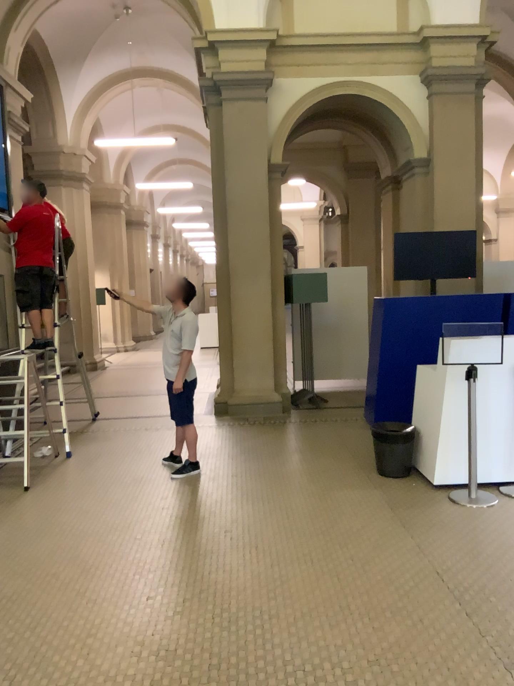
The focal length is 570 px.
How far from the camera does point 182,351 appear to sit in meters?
4.88

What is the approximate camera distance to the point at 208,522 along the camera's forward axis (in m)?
3.92

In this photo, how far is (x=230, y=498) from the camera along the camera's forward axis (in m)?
4.36

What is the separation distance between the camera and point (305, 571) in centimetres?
319

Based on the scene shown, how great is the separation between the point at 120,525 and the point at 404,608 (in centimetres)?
200

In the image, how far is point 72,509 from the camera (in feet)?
13.9

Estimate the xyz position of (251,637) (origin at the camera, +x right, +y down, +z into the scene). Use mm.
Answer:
(-29, 1348, 2605)

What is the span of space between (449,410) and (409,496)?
2.34 feet

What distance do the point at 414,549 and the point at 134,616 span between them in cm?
166

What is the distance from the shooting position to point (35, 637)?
2.68m

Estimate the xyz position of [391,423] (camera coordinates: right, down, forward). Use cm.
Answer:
(112, 69, 484)

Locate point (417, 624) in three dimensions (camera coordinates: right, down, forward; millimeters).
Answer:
(742, 1316, 2664)

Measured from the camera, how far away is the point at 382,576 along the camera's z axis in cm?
311

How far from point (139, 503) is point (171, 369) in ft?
3.85

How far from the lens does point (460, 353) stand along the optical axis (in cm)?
440

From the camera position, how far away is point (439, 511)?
399 cm

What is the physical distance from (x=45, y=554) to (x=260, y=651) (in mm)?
1653
